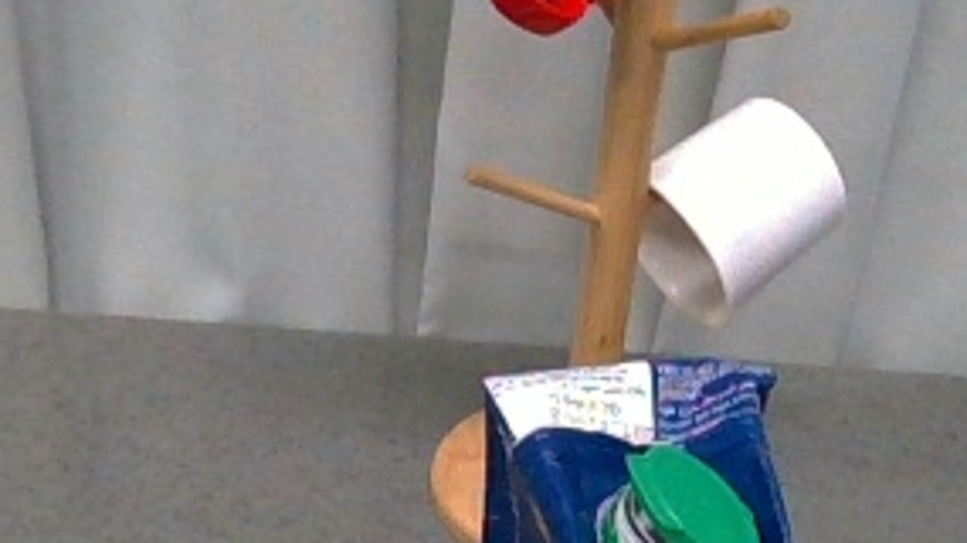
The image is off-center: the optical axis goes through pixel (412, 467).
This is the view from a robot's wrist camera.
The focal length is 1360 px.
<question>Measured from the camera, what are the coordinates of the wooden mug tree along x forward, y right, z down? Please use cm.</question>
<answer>(46.8, 8.0, -16.0)</answer>
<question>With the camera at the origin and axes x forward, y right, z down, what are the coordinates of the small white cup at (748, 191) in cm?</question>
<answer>(51.6, 12.8, -10.6)</answer>
